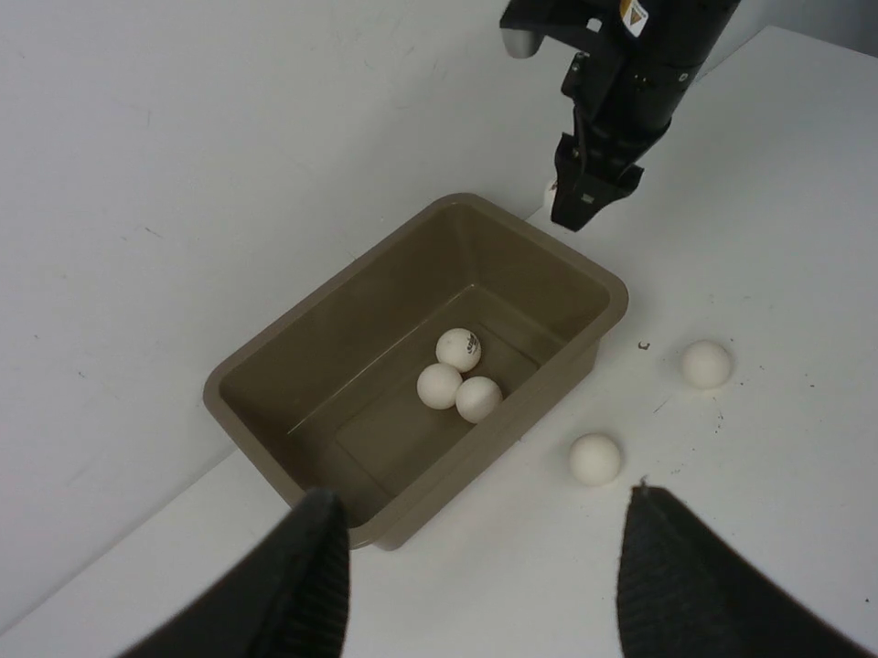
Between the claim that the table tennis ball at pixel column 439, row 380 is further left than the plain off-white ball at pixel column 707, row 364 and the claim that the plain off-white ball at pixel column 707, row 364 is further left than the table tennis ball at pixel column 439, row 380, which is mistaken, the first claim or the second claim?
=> The second claim
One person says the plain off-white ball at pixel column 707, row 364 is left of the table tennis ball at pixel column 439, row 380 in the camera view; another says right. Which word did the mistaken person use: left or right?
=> Left
